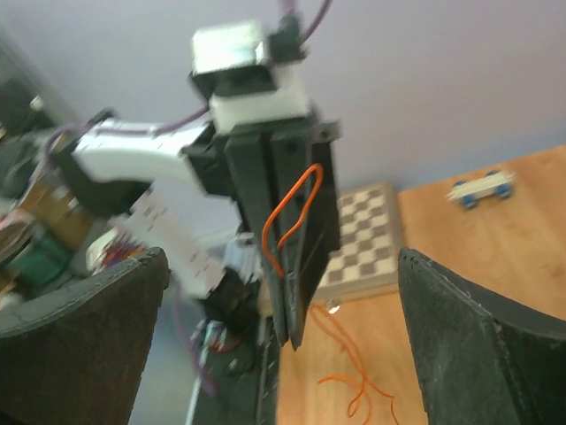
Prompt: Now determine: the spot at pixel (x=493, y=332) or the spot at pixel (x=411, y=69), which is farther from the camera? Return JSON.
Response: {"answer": "spot at pixel (x=411, y=69)"}

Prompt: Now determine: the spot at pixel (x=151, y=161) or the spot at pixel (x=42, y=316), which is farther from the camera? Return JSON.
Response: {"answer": "spot at pixel (x=151, y=161)"}

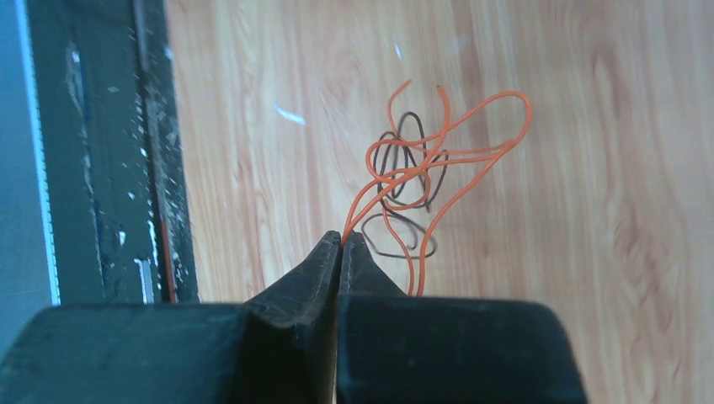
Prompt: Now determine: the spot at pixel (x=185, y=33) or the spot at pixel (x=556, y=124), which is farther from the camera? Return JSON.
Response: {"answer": "spot at pixel (x=185, y=33)"}

